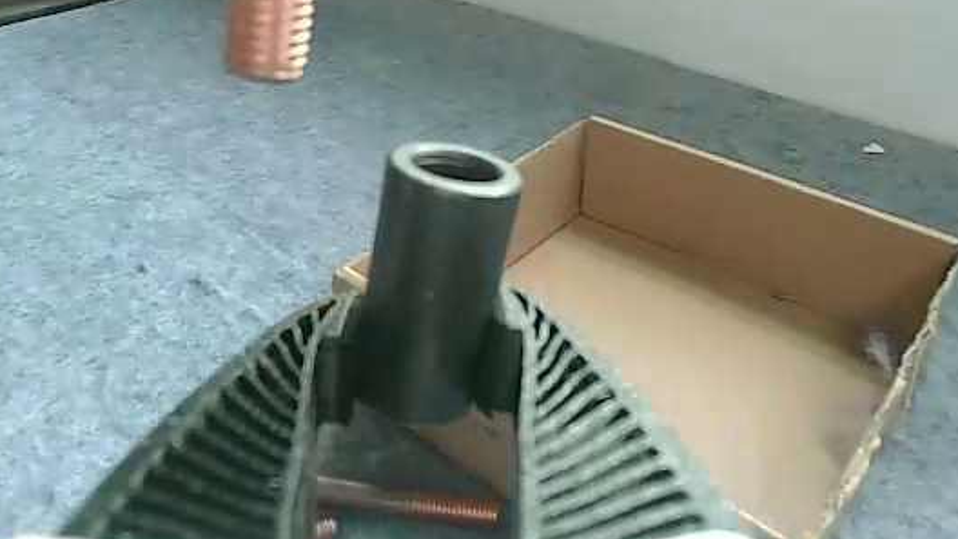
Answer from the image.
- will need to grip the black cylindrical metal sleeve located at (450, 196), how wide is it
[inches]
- It measures about 0.7 inches.
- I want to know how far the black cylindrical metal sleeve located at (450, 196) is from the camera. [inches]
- Roughly 4.1 inches from the viewpoint.
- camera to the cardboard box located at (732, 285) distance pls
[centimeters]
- Roughly 34.0 centimeters from the viewpoint.
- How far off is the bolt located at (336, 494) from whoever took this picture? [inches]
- Somewhere near 9.7 inches.
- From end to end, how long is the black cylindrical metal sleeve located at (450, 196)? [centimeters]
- Somewhere around 3.9 centimeters.
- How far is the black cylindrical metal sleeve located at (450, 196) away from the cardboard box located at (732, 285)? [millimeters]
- approx 265 millimeters
